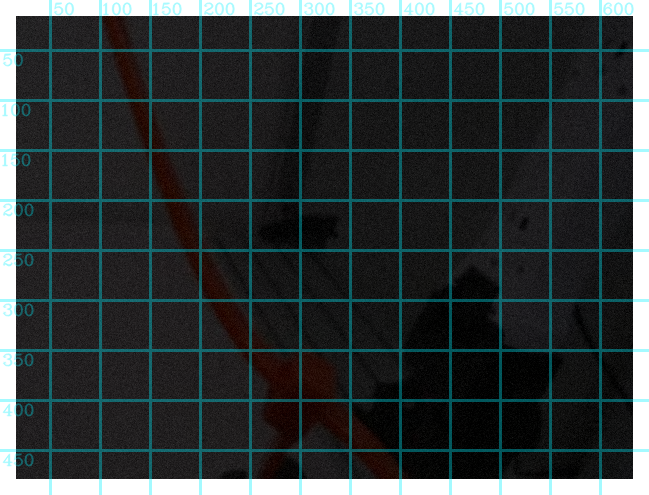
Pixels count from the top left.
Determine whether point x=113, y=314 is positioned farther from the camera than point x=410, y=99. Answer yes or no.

No.

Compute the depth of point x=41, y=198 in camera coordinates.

0.83 meters.

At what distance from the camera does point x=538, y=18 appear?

0.97 meters.

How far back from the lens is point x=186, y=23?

0.80 meters.

